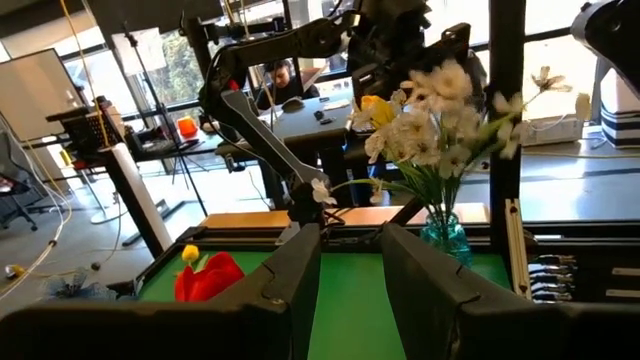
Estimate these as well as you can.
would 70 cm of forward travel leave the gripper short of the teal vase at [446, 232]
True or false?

false

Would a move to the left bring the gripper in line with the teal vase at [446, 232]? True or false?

false

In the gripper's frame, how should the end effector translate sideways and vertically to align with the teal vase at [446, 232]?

right 17.4 cm / down 18.0 cm

